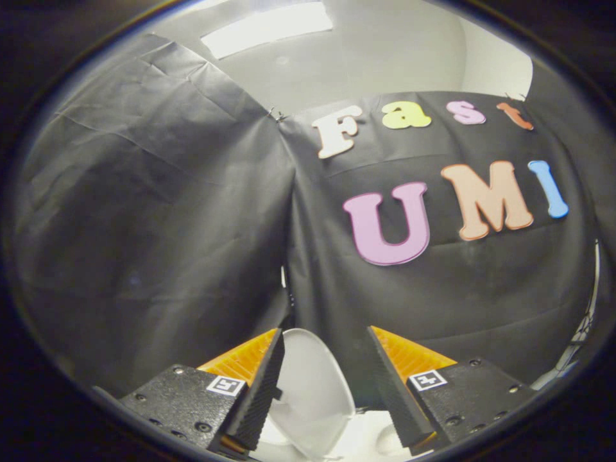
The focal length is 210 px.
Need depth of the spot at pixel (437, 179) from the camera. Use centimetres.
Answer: 59.8
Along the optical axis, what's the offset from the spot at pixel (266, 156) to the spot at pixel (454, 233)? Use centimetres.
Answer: -37.9
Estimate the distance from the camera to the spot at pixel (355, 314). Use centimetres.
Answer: 59.0
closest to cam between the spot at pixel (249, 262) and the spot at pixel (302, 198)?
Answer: spot at pixel (249, 262)
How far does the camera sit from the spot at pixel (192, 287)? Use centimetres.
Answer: 44.4
